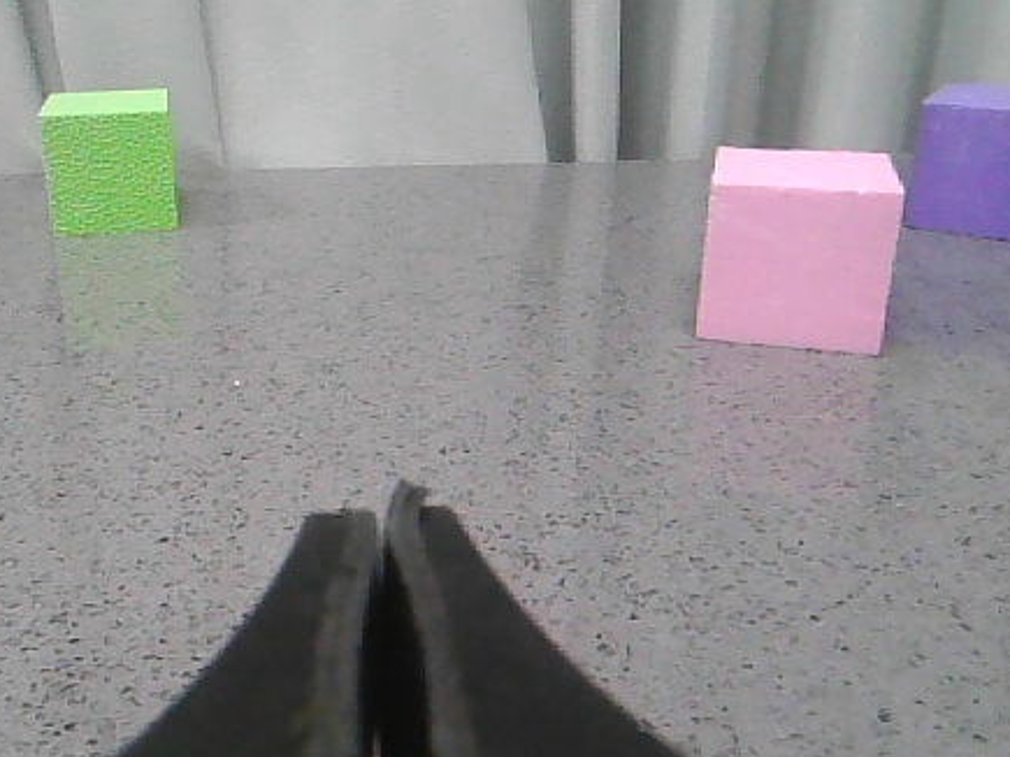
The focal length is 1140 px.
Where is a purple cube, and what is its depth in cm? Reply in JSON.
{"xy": [992, 140], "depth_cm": 51.8}
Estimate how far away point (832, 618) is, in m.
0.27
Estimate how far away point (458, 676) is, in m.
0.08
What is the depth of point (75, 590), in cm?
28.3
